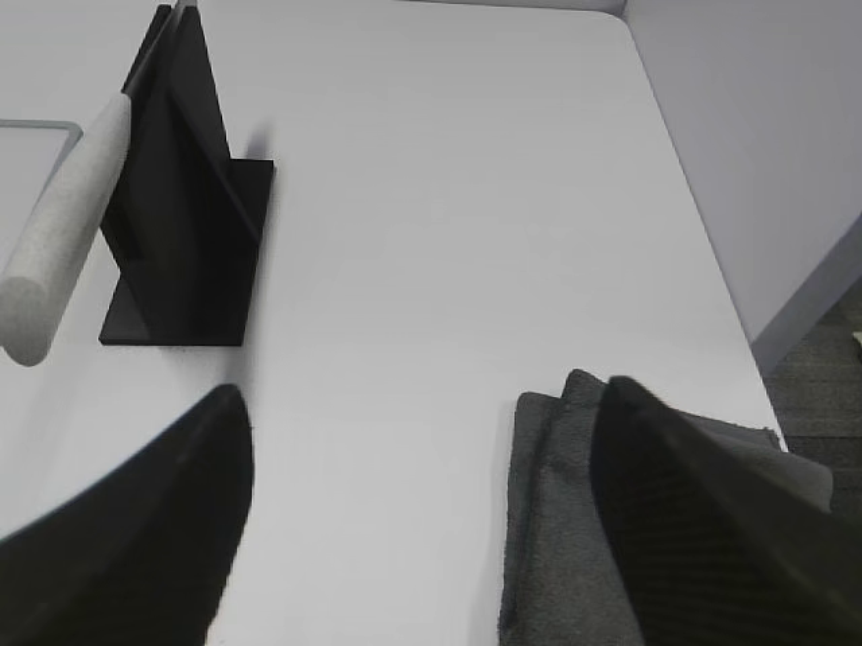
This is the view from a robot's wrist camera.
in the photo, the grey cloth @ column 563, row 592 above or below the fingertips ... below
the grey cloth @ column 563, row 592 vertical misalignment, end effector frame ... 17.0 cm down
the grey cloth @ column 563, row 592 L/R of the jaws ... right
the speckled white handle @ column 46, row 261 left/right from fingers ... 12.7 cm left
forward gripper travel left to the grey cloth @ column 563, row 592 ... 11.5 cm
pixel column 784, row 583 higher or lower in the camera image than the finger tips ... lower
